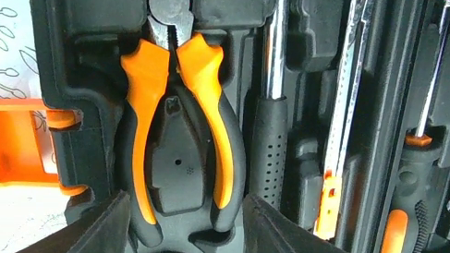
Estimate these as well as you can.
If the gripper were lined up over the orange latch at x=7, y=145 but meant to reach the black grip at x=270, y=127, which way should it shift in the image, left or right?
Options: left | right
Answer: right
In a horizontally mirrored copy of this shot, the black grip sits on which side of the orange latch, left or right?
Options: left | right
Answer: left
